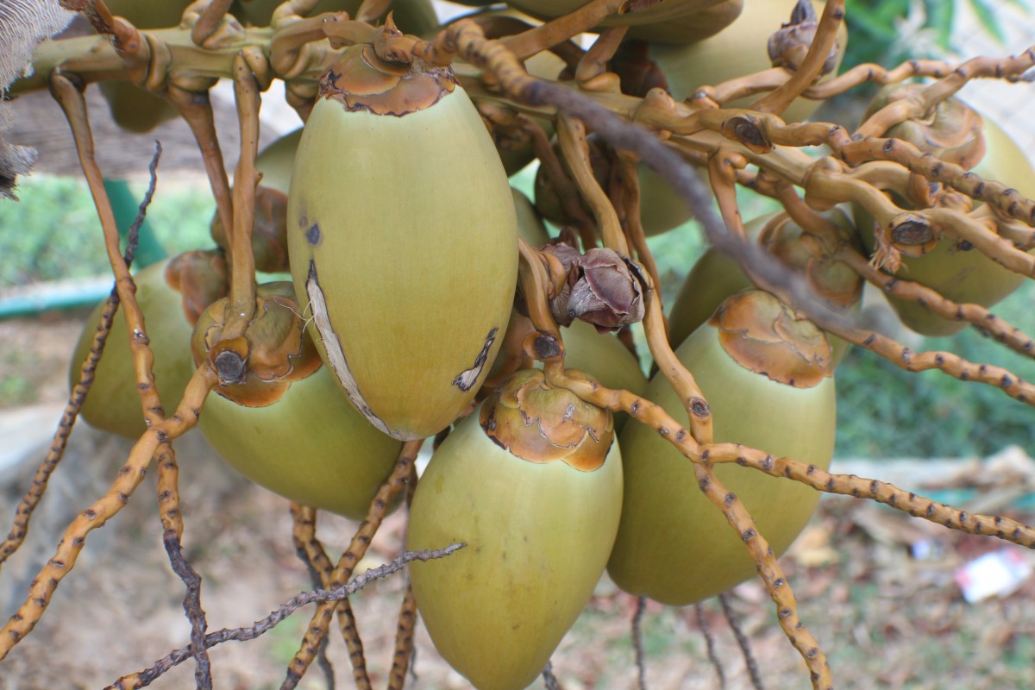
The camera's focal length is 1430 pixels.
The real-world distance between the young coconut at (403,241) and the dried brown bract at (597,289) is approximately 12.3 cm.
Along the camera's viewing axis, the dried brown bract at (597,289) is 83.3 cm out.
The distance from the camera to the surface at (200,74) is 90.7 cm.
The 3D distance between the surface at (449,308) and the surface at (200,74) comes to 24.7 cm.
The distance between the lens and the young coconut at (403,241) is 78.1 cm.
